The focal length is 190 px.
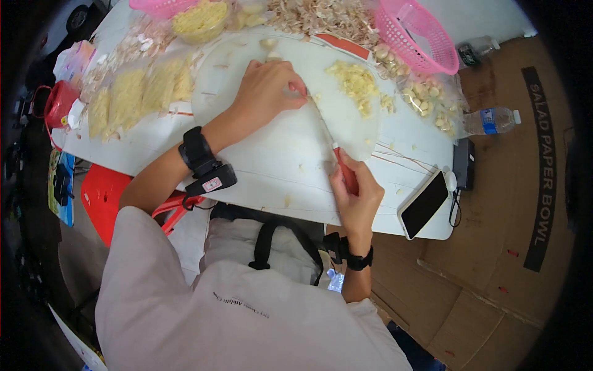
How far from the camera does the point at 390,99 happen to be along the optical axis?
0.311 m

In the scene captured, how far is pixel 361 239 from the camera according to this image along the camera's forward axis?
0.283 m

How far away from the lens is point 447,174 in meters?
0.343

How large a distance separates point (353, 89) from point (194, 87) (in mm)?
266

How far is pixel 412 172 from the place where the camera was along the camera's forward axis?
0.330m

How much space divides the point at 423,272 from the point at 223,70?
0.740 m

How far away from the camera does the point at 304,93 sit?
25.8 cm

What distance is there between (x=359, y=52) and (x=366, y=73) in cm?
5.3

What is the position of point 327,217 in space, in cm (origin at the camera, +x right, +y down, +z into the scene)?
(5.8, 5.2, 30.4)

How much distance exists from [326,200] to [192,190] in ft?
0.665

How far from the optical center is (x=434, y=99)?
1.010ft

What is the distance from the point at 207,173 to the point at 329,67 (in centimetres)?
26.2

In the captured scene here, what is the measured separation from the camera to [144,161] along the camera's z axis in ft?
0.793

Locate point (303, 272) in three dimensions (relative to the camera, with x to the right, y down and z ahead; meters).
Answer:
(0.023, 0.178, 0.361)

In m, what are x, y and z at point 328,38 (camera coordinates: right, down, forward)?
(0.070, -0.279, 0.275)

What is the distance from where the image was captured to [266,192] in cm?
28.0

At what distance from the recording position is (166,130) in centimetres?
24.6

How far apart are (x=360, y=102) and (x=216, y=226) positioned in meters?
0.396
